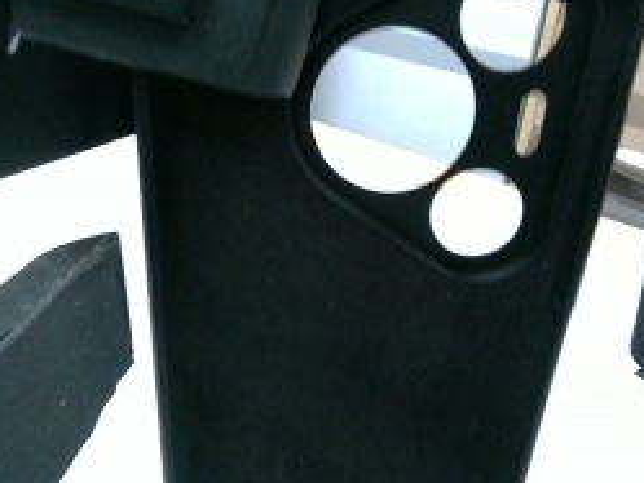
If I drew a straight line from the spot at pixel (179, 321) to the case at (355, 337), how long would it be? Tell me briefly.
Somewhere around 1.4 inches.

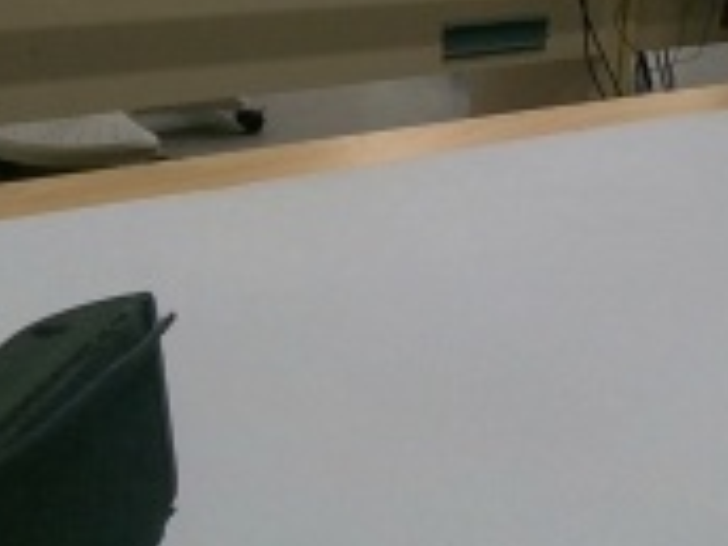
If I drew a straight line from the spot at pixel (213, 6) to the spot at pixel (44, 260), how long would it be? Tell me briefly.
Somewhere around 45.4 inches.

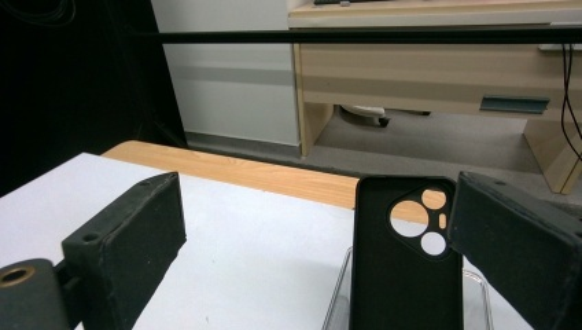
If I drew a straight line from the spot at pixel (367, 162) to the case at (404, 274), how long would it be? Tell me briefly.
Somewhere around 55.7 inches.

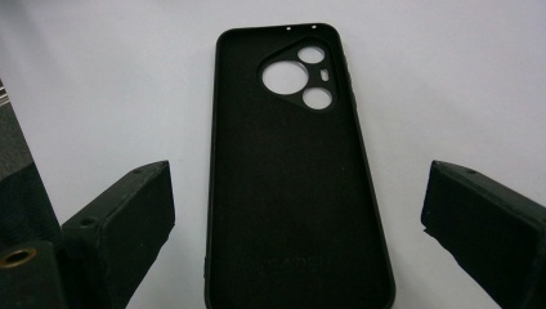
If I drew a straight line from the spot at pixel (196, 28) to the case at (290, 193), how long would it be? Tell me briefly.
Somewhere around 5.5 inches.

